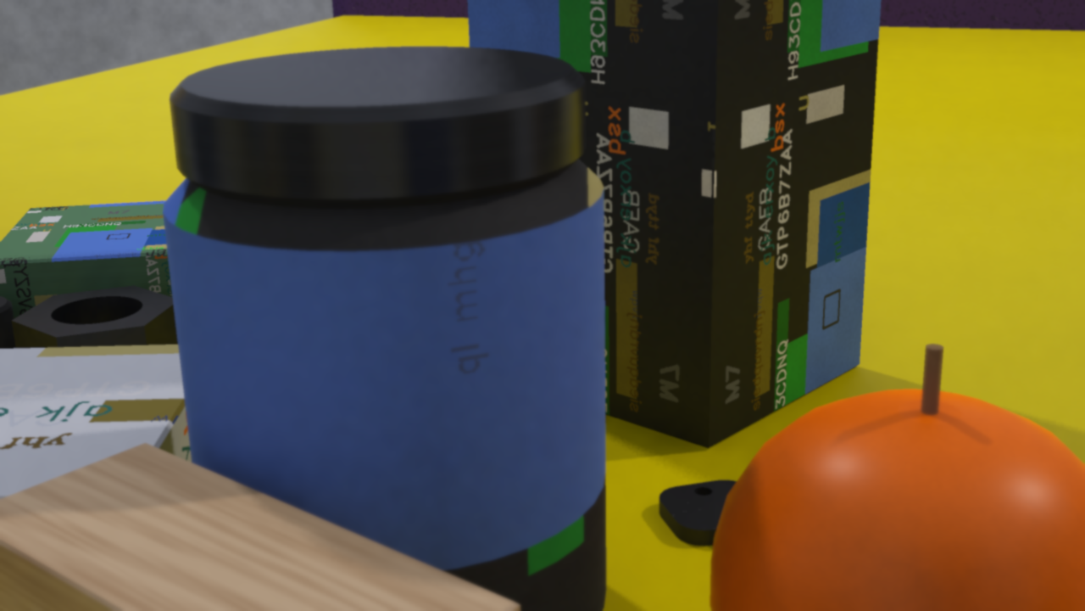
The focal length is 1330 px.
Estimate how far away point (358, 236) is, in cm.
19.1
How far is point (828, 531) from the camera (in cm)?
18.1
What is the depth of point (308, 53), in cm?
24.3
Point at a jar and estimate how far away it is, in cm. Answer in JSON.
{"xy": [401, 304], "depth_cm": 19.3}
